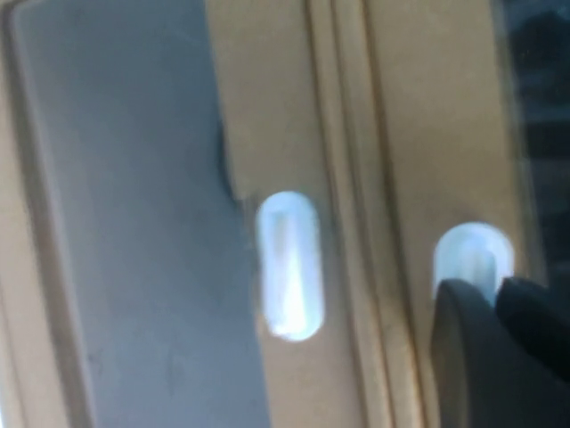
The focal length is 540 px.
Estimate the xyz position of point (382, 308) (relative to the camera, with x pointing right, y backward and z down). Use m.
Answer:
(0.024, -0.123, 0.020)

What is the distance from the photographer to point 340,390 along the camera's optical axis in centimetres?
13.2

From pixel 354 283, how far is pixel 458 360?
42 mm

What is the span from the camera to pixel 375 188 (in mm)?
122

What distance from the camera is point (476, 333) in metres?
0.09

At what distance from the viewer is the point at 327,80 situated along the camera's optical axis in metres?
0.12

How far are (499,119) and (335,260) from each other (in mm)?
47

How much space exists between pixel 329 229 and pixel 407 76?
3.8 cm

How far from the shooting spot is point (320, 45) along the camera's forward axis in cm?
12.3

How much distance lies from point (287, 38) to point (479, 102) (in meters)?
0.04

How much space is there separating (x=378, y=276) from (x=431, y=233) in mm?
15

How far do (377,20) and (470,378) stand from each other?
0.08m

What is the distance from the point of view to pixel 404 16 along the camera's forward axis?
116mm

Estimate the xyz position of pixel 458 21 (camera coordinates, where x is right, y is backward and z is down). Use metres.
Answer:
(0.038, -0.113, -0.041)

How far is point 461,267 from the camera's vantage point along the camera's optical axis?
11.4cm

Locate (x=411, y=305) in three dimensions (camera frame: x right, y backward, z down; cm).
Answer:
(3.0, -12.1, 1.9)

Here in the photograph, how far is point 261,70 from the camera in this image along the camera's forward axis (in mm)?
128

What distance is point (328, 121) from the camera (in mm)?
124
